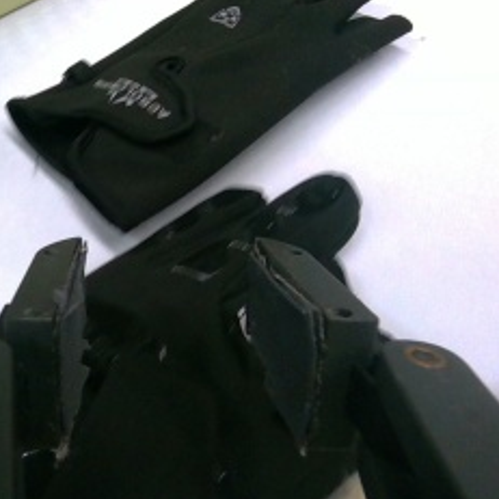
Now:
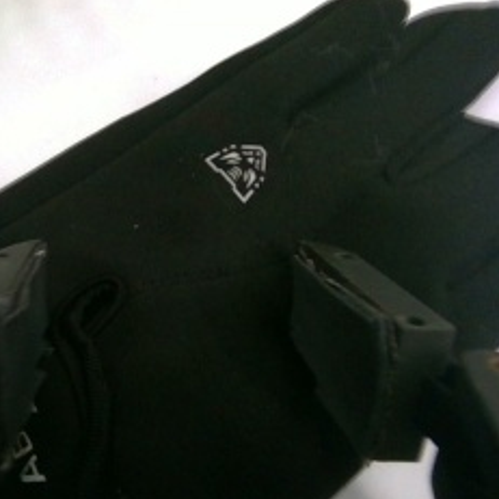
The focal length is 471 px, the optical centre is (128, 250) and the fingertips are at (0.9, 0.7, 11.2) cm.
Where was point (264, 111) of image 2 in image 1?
out of view
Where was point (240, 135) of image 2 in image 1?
[225, 4]
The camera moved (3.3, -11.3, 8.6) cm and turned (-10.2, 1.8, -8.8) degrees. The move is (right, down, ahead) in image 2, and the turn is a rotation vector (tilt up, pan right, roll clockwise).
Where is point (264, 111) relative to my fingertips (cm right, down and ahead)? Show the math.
Match in image 1: out of view, so can't triangulate
Estimated depth ≈ 12.1 cm
Right of the camera = (x - centre x) * depth / focal length = (264 - 128) * 12.1 / 471 = 3.5 cm
Down from the camera = (y - centre y) * depth / focal length = (111 - 250) * 12.1 / 471 = -3.6 cm
From the fingertips = (right, down, depth) - fingertips = (3.5, -3.6, 12.1) - (0.9, 0.7, 11.2) = (2.6, -4.3, 0.9) cm
Would closing now pinch that exact spot? no
